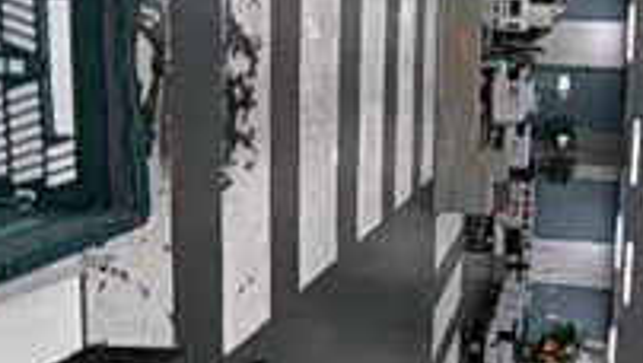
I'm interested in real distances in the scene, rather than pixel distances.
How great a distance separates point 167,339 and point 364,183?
215.7cm

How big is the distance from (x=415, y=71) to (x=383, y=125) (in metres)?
1.020

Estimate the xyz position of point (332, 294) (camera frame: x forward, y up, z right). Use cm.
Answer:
(384.4, -61.0, 7.7)

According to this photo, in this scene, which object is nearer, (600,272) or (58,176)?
(58,176)

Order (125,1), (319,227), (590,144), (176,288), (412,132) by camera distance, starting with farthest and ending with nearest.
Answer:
(590,144) > (412,132) > (319,227) > (176,288) > (125,1)

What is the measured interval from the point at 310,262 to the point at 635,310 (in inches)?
342.70

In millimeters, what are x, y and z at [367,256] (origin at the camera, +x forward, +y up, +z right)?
(4496, -478, 311)

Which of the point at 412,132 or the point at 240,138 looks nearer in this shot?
the point at 240,138

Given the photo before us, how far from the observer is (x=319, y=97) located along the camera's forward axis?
3.443 metres

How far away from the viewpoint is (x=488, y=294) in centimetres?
1188.3

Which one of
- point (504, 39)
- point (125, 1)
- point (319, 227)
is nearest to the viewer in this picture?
point (125, 1)

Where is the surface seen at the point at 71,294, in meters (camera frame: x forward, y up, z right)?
(0.674, -0.099, -0.217)

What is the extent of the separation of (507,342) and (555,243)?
472.1 cm

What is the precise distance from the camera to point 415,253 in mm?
5887

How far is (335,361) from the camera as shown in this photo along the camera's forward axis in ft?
13.011

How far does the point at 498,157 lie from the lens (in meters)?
8.387

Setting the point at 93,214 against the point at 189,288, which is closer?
the point at 93,214

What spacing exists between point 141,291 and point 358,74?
87.17 inches

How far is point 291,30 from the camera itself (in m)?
3.041

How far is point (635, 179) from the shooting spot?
11.428 m

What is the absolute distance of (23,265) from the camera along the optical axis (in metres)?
0.383

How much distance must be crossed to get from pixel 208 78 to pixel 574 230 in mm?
12775

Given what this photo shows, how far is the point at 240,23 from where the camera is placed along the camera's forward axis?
8.520 ft
